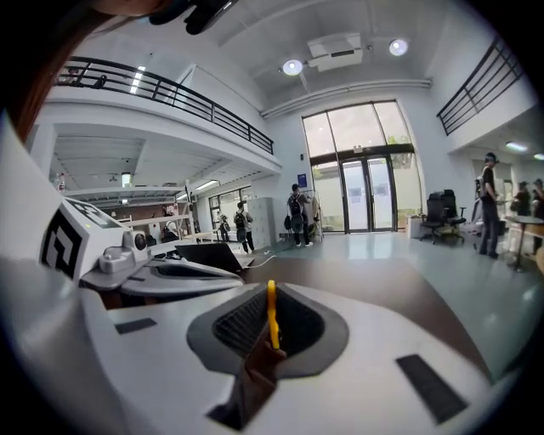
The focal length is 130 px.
> In this photo, does pixel (x=290, y=129) lie less than 1.9 m from the point the shot was taken from?
no
> Distance from pixel (x=236, y=107) to pixel (x=288, y=251) (m)? Round it. Digits only.
4.1
> Estimate the camera's range to pixel (x=357, y=116). Report lengths in m. Round it. Digits only.
3.0
